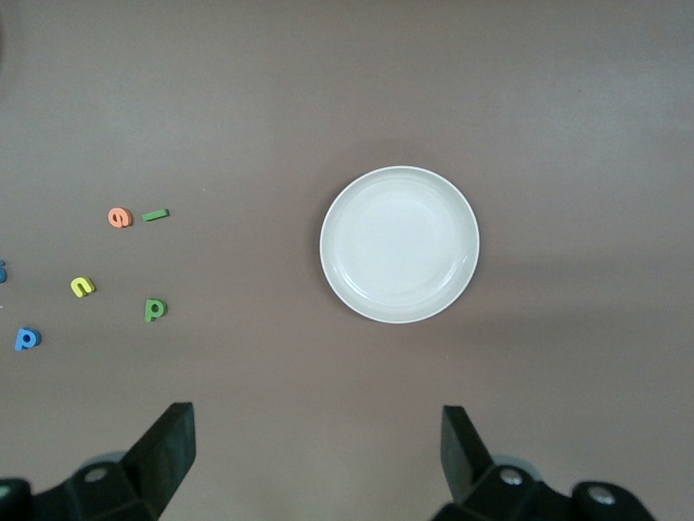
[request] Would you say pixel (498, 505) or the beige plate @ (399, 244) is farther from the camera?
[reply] The beige plate @ (399, 244)
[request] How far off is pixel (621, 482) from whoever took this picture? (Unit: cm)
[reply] 60.9 cm
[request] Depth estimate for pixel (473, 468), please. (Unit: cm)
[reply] 11.3 cm
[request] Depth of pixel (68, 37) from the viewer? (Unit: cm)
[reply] 50.2 cm
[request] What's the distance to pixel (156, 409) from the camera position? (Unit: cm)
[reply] 59.8 cm
